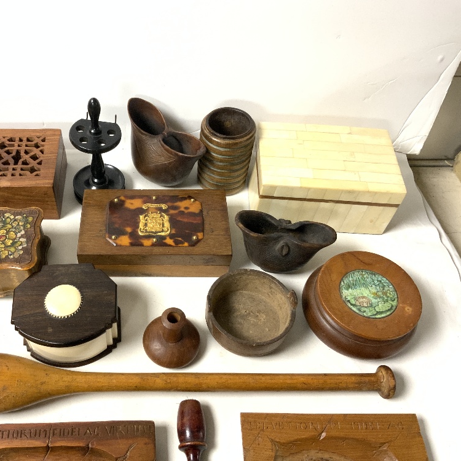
Input: What's the range from the camera to the cream colored tile box at pixel [327, 176]? Answer in a sentence.
Output: It's 90.7 centimetres away.
Input: Checking: how far is the round wooden box with green ceramic plaque at pixel [362, 304] from my camera right now? Tell me briefly.
Output: Close to 82.7 centimetres.
Input: In this picture, how far from the camera is the wooden club at pixel [50, 382]? Tell me briefly.
Output: Somewhere near 78.6 centimetres.
Input: Length of the straight line joining the cream colored tile box at pixel [327, 176] and the round wooden box with green ceramic plaque at pixel [362, 304]? Tell me briefly.
Output: About 17.9 centimetres apart.
Input: Judging from the image, how far is the wooden club at pixel [50, 382] from the spot at [191, 252]? Answer in a sentence.
Output: It's about 23.3 centimetres.
Input: How far is the spot at [225, 144] from where the picture was taken? Tell me briefly.
Output: 91.3 centimetres.
Input: Roughly how far is the spot at [150, 233] from the spot at [299, 25] in the actual scene? Tell me briefly.
Output: approx 33.2 centimetres
